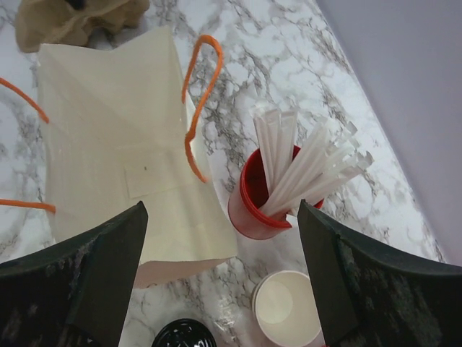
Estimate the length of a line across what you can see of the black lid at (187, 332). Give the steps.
Physical span ≈ 7.0 cm
Opposite edges: (159, 332), (211, 332)
Apparent span = 211 − 159 = 52 px
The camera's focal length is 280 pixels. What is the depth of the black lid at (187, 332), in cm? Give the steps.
Depth = focal length × physical span ÷ apparent span = 280 × 7.0 ÷ 52 = 37.7 cm
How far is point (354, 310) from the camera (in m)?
0.083
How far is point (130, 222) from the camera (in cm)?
12.7
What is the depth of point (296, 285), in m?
0.392
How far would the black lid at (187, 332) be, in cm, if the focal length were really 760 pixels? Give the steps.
Depth = focal length × physical span ÷ apparent span = 760 × 7.0 ÷ 52 = 102.3 cm
